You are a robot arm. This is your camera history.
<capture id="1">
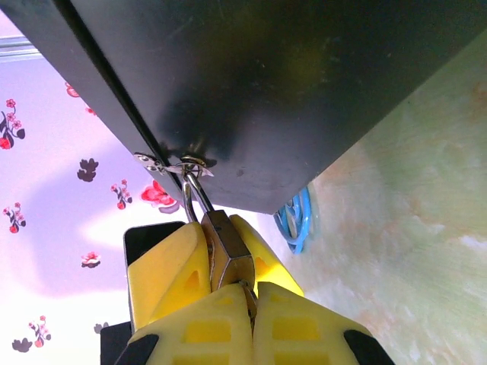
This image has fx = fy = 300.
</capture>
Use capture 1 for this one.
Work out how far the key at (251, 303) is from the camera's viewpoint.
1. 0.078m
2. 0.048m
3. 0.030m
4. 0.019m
1
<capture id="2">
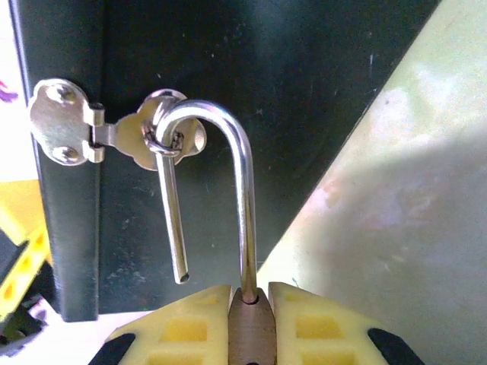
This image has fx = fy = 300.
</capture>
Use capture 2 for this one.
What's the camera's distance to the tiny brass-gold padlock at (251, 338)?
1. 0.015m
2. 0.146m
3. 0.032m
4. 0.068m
4
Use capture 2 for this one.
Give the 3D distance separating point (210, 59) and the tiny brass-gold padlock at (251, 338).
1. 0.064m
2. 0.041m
1
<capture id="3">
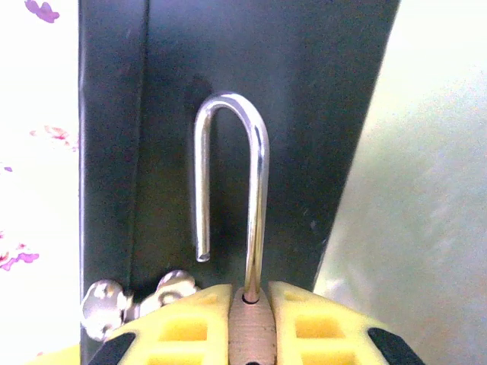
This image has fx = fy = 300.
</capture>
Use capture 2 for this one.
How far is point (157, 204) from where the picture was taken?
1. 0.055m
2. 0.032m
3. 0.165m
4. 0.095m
4
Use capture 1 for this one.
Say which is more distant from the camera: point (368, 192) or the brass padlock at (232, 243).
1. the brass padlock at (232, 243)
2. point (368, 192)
2
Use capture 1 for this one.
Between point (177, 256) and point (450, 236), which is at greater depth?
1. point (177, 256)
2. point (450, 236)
2
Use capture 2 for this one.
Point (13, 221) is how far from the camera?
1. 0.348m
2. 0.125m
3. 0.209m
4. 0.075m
2
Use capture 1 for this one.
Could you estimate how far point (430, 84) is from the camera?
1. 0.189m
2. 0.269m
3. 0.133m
3
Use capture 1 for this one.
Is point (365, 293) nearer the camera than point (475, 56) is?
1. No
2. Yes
1
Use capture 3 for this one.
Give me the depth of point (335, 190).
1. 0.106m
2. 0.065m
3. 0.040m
1
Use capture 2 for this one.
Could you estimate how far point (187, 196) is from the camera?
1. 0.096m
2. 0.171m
1
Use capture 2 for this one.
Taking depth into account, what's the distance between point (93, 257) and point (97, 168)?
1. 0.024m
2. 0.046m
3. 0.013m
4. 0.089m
2
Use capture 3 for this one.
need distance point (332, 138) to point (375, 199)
0.024m
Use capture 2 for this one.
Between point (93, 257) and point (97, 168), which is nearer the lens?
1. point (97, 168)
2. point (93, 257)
1
